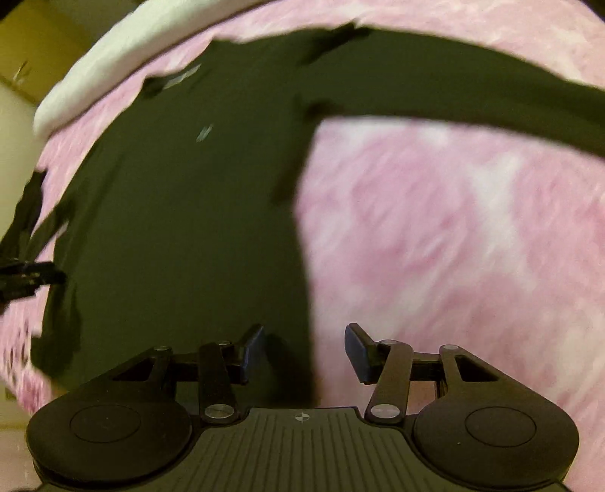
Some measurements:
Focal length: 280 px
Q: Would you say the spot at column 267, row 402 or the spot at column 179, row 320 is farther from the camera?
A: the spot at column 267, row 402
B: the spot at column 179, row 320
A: B
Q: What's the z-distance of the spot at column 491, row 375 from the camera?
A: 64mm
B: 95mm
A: A
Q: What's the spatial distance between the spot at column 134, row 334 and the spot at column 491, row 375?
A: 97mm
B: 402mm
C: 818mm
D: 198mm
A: D
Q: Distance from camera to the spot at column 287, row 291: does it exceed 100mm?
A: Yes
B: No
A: A
